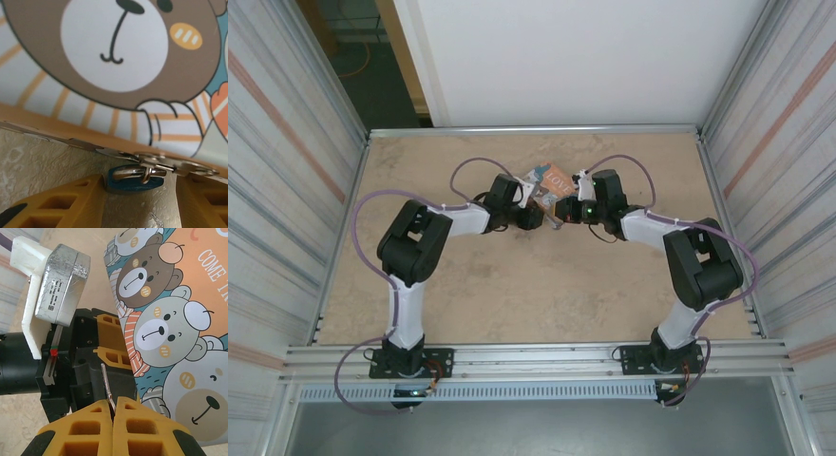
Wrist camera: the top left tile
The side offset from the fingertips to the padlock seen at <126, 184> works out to 0.6 centimetres to the left.
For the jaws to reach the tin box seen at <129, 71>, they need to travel 0.2 centimetres to the left, 6.2 centimetres up and 2.8 centimetres back.
